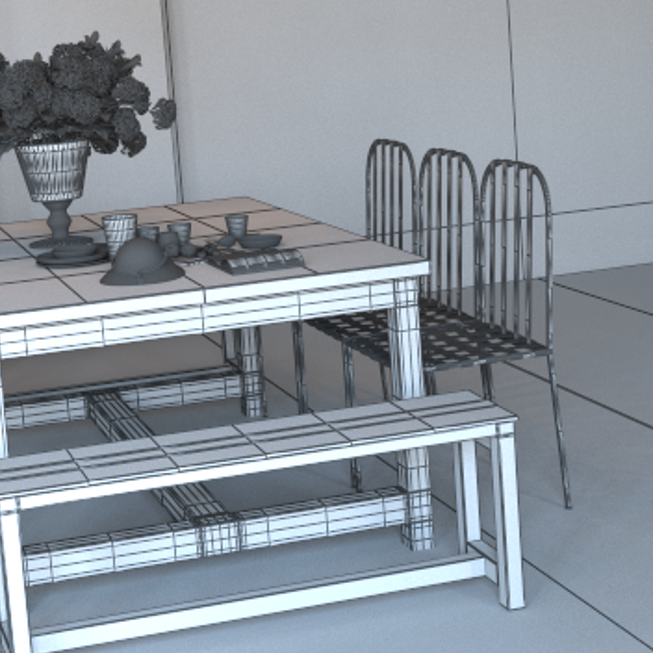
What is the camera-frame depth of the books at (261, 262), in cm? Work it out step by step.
Edges: (212, 266), (302, 256)
Real size across the view ≈ 24.4 cm
Size in pixels = √((302 − 212)² + (266 − 256)²) = 91 px
Focal length ≈ 1650 px
Depth = focal length × real size / size in pixels = 1650 × 24.4 / 91 = 442.4 cm
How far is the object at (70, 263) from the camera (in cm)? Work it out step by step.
Edges: (36, 261), (109, 261)
Real size across the view ≈ 21.3 cm
Size in pixels = 109 − 36 = 73 px
Depth = focal length × real size / size in pixels = 1650 × 21.3 / 73 = 481.4 cm
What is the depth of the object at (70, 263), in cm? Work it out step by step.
Edges: (35, 261), (109, 258)
Real size across the view ≈ 21.4 cm
Size in pixels = √((109 − 35)² + (261 − 258)²) = 74 px
Depth = focal length × real size / size in pixels = 1650 × 21.4 / 74 = 477.2 cm
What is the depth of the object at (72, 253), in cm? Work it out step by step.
Edges: (36, 256), (108, 253)
Real size across the view ≈ 21.1 cm
Size in pixels = √((108 − 36)² + (256 − 253)²) = 72 px
Depth = focal length × real size / size in pixels = 1650 × 21.1 / 72 = 483.5 cm
